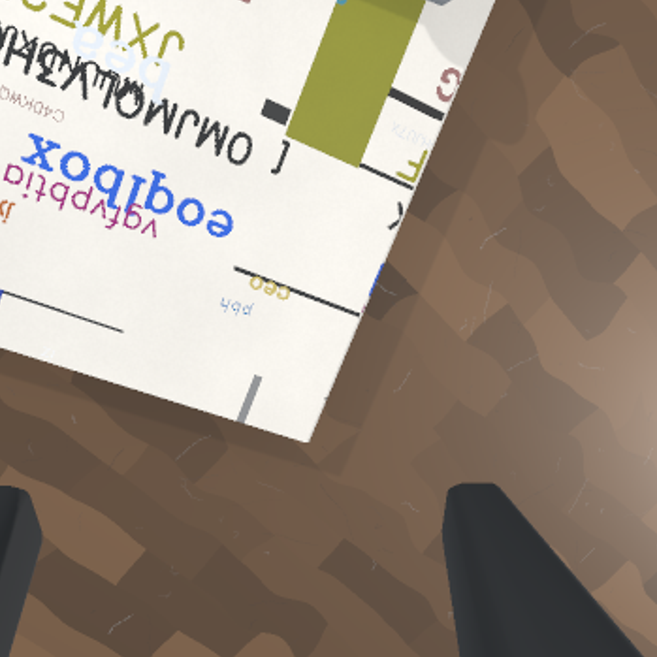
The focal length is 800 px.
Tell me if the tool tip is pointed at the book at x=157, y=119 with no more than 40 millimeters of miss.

yes

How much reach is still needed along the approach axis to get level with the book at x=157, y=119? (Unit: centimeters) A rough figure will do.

Counting only the direction the gripper points, the book at x=157, y=119 is ahead of the jaw tips by 11 centimeters.

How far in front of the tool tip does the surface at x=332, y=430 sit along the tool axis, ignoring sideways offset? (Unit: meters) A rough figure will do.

The fingertips would draw even with the surface at x=332, y=430 after a forward move of 0.10 meters.

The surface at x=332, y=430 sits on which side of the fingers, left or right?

The side of the gripper that the surface at x=332, y=430 is on is the right.

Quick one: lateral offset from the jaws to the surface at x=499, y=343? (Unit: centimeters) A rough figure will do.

To line the gripper up with the surface at x=499, y=343, it needs to move 7 centimeters to the right.

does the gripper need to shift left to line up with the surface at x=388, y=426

no

